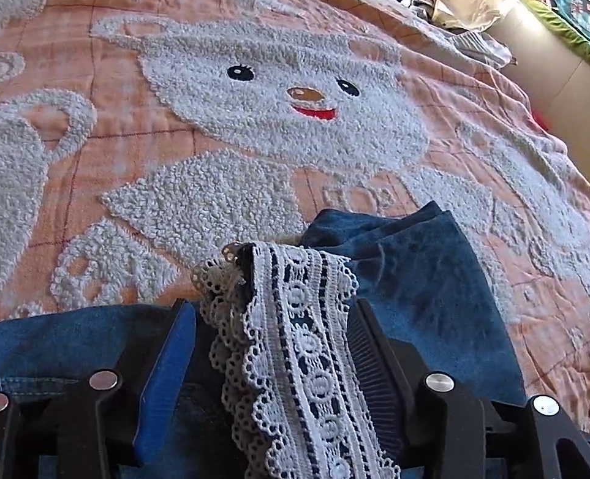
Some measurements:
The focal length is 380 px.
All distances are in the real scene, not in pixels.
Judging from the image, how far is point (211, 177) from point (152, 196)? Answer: About 0.040 m
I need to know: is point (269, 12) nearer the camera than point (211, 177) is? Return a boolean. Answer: False
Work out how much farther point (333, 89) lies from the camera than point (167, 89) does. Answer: About 0.089 m
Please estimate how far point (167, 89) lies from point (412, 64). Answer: About 0.353 m
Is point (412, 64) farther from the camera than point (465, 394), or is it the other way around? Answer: Point (412, 64)
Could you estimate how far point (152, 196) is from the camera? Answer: About 0.208 m
